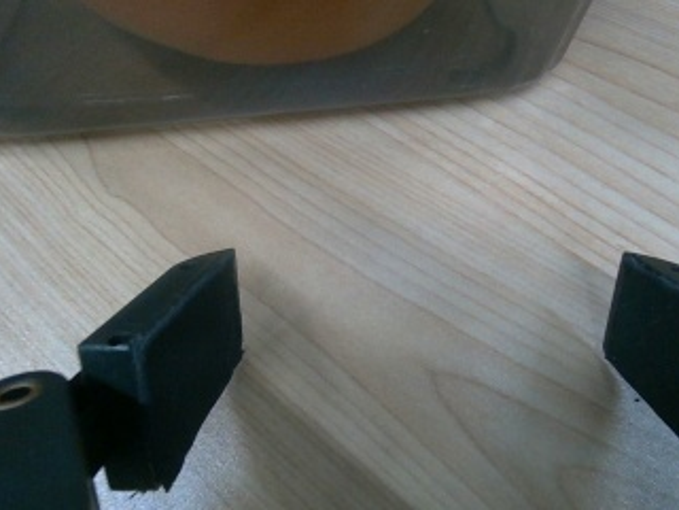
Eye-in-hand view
Which is at a greater distance from the camera, the spot at (319,166) or the spot at (404,372)?
=> the spot at (319,166)
Distance of the spot at (94,328) from the lens?
=> 11.2 centimetres
Is the spot at (192,122) farther from the camera than the spot at (512,281)? Reply YES or NO.
=> YES
